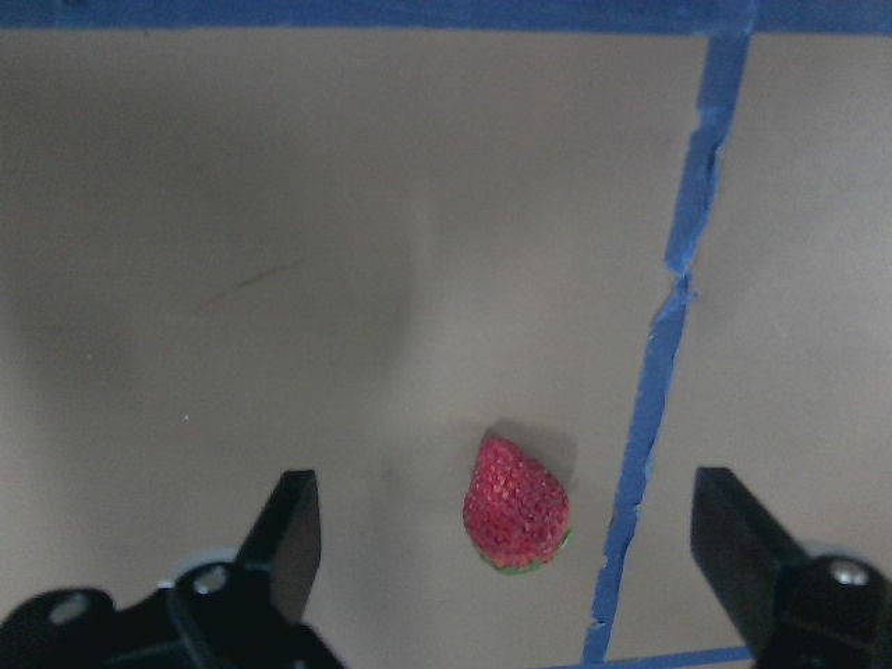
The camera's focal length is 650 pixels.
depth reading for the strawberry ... 179 mm
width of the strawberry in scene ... 31 mm
